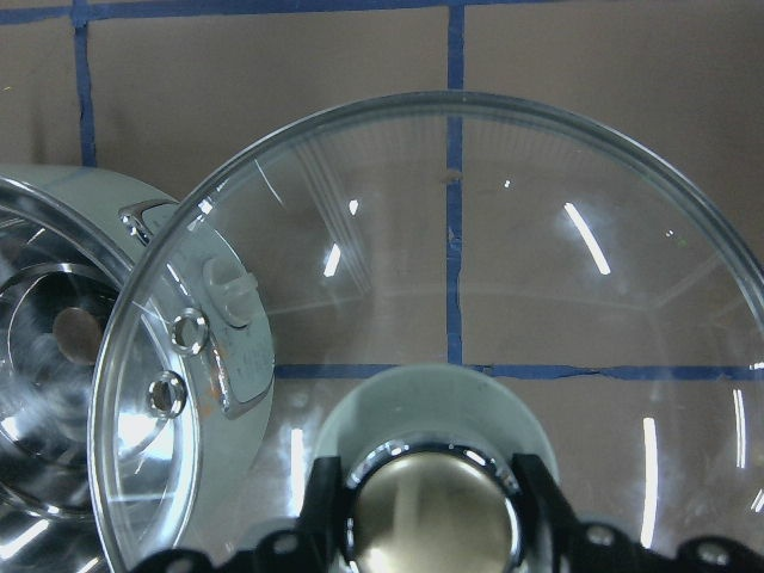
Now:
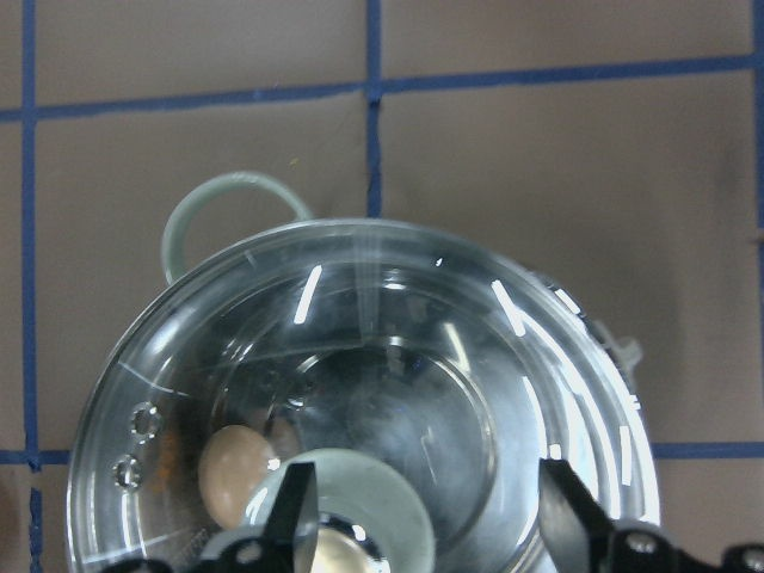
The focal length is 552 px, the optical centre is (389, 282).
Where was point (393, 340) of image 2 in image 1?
[69, 270]
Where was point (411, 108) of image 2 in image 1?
[117, 35]
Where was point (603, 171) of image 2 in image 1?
[303, 106]
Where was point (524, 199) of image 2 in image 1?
[229, 133]
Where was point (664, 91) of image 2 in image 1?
[362, 25]
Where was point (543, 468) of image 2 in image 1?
on the gripper
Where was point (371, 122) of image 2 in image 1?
[80, 49]
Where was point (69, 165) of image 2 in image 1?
out of view
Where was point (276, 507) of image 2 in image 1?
on the gripper
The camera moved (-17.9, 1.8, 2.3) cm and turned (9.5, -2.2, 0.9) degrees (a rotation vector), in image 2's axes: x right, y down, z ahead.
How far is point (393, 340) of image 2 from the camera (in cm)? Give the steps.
In image 1: (69, 270)
Lens distortion: small
Without the rotation = (69, 270) rotated by (-9.5, 2.2, -0.9) degrees = (94, 366)
Disparity in x = 94 − 393 = -299 px
Pixels from centre = 94 − 389 = -295 px
Depth = (focal length × move right − pixels from centre × move ahead) / disparity = (552 × (-17.9) − (-295) × 2.3) / (-299) = (-9880.8 − (-678.5)) / (-299) = -9202.3 / (-299) = 30.8 cm
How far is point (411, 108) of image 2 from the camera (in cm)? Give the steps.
In image 1: (117, 35)
Lens distortion: small
Without the rotation = (117, 35) rotated by (-9.5, 2.2, -0.9) degrees = (154, 145)
Disparity in x = 154 − 411 = -257 px
Pixels from centre = 154 − 389 = -235 px
Depth = (focal length × move right − pixels from centre × move ahead) / disparity = (552 × (-17.9) − (-235) × 2.3) / (-257) = (-9880.8 − (-540.5)) / (-257) = -9340.3 / (-257) = 36.3 cm
